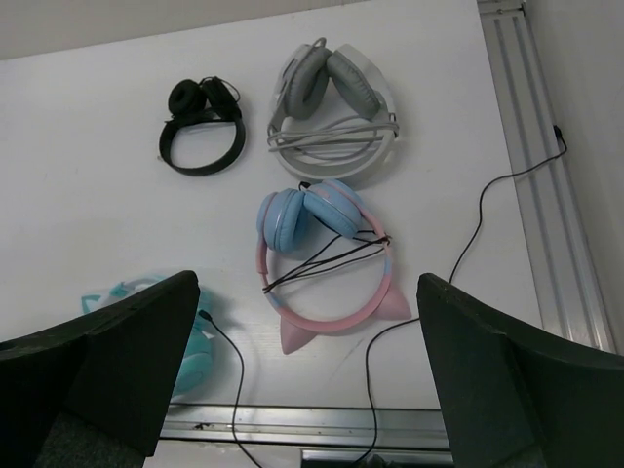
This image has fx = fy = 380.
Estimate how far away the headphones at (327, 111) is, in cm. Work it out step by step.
Actual size ≈ 18.5 cm
Opposite edges: (272, 101), (398, 124)
Size in pixels = √((398 − 272)² + (124 − 101)²) = 128 px
Depth = focal length × actual size / size in pixels = 380 × 18.5 / 128 = 54.9 cm
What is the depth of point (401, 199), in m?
0.550
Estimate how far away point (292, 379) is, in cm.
48.6
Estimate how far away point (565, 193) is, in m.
0.520
